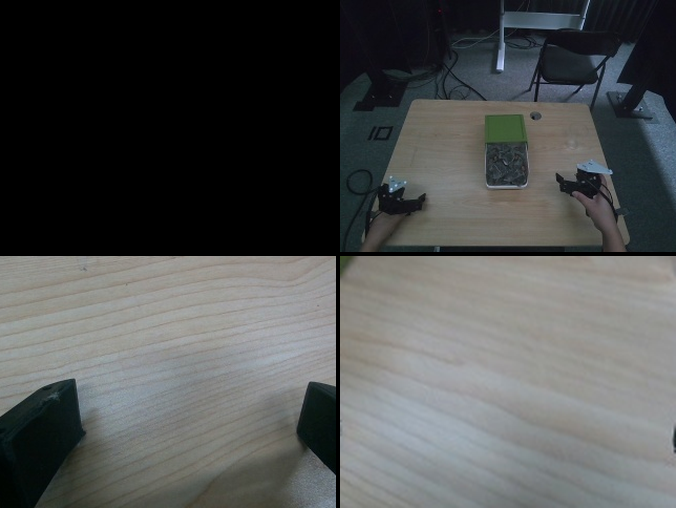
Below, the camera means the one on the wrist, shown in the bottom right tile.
Point <574, 312> — depth, in meters? 0.232 m
Let me know the depth of point <615, 390>. (in meters) 0.207 m
Camera-to-point <510, 290> range, in meters? 0.239 m
Please estimate how far point <574, 312> lies from point <496, 390>. (in meters) 0.064 m
How far off is point <431, 457> from whoever took this picture, in meters? 0.185 m
